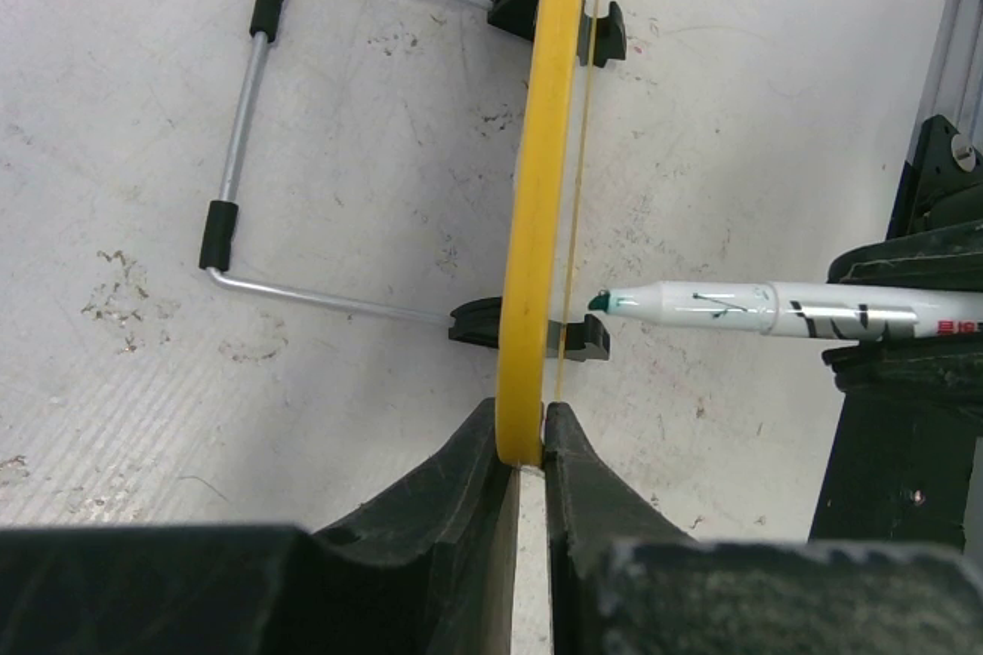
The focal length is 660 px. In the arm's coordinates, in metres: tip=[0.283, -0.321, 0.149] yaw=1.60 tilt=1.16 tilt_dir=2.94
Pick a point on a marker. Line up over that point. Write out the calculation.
Marker: at (773, 308)
Going straight down, the gripper lands at: (385, 442)
Offset right in the picture: about 0.018 m
Offset up in the picture: about 0.013 m
Picture right, in the arm's axes = (cos(yaw), sin(yaw)) = (cos(1.60), sin(1.60)) = (-0.029, 1.000)
Picture up, in the arm's axes = (-sin(yaw), cos(yaw)) = (-1.000, -0.029)
Move = offset right * picture right + offset up * picture up = 0.018 * (-0.029, 1.000) + 0.013 * (-1.000, -0.029) = (-0.014, 0.018) m
Target = tip + move = (0.283, -0.321) + (-0.014, 0.018) = (0.269, -0.303) m
Length of the move = sqrt((-0.014)^2 + 0.018^2) = 0.023 m
Already lined up (within 0.02 m)? 0.023 >= 0.02, so no
